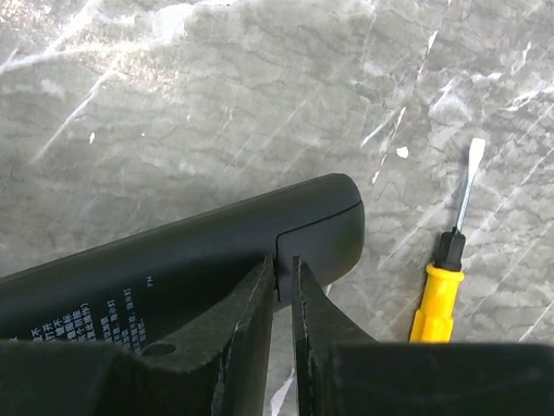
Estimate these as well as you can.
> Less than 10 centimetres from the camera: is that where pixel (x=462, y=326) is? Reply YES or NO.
NO
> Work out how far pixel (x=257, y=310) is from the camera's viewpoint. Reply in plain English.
The estimated depth of pixel (x=257, y=310) from the camera is 11.5 centimetres.
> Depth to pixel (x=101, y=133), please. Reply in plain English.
The camera is separated from pixel (x=101, y=133) by 18.0 centimetres.
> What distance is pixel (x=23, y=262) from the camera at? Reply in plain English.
Seen from the camera, pixel (x=23, y=262) lies at a depth of 18.0 centimetres.
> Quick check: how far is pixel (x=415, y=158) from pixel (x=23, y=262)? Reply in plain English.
The estimated distance from pixel (x=23, y=262) to pixel (x=415, y=158) is 18.5 centimetres.
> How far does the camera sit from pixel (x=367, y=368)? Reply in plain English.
Seen from the camera, pixel (x=367, y=368) lies at a depth of 3.3 centimetres.
